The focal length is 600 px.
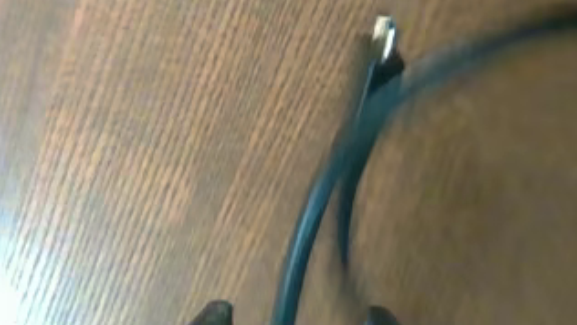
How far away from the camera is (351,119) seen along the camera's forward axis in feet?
0.617

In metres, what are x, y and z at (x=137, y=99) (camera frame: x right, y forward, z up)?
(-0.050, 0.198, 0.021)

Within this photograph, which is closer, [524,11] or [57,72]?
[524,11]

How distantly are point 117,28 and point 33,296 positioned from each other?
3.88 inches

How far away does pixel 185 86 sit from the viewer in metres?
0.195

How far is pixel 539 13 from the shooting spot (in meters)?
0.175

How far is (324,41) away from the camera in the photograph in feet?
0.611

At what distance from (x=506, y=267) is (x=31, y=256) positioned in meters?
0.161

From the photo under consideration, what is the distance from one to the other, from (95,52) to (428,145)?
11.3 cm

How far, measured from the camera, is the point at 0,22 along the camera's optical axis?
20.1 cm

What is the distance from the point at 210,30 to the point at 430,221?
94 mm

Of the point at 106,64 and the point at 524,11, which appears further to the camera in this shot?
the point at 106,64

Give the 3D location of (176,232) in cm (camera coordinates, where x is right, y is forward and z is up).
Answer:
(-3.8, 20.3, -2.3)

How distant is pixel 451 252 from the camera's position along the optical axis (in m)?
0.190

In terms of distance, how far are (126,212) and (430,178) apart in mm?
102

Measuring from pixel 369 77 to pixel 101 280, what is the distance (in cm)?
11.5

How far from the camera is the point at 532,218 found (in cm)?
18.5

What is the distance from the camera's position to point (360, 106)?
0.614 feet

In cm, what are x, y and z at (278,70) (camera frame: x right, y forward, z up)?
(-0.3, 19.0, 3.0)

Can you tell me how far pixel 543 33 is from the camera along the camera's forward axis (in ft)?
0.575

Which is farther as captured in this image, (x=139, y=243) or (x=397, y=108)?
(x=139, y=243)
